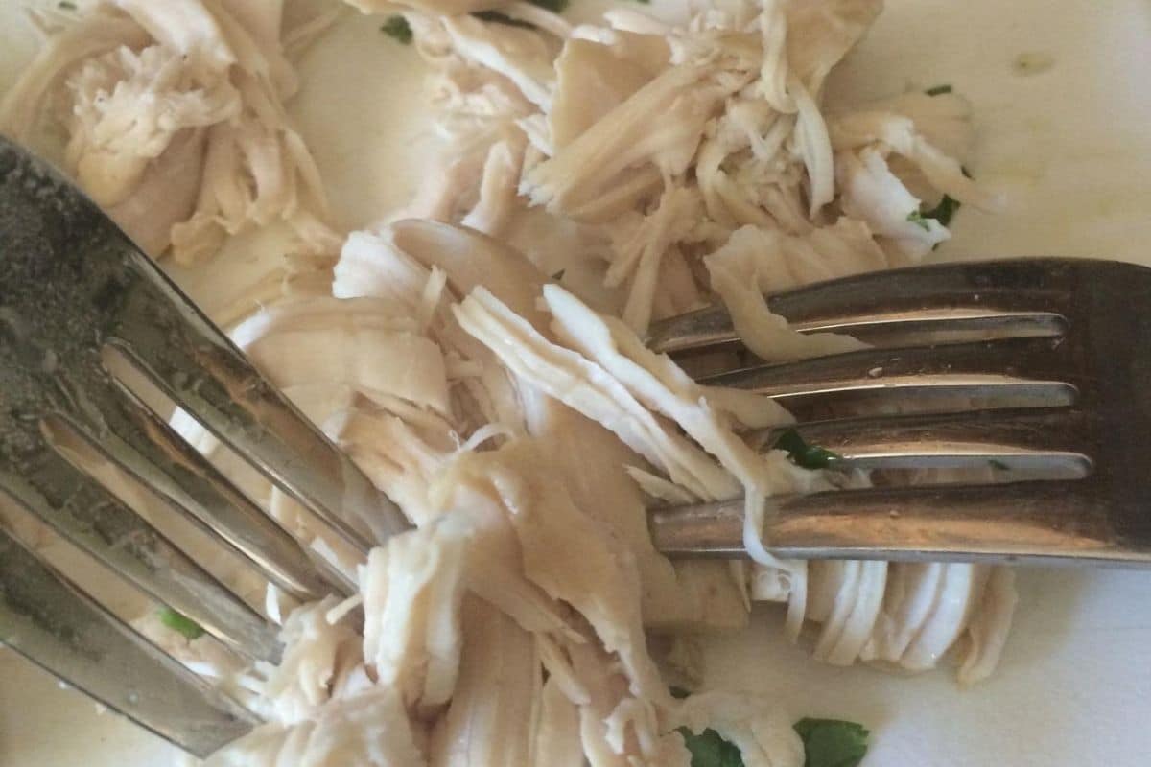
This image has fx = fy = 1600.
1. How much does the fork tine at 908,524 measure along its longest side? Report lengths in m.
Looks like 0.051m.
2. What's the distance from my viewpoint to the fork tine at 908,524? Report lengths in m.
0.164m or so.
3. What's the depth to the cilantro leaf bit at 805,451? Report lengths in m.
The cilantro leaf bit at 805,451 sits about 0.172m away.
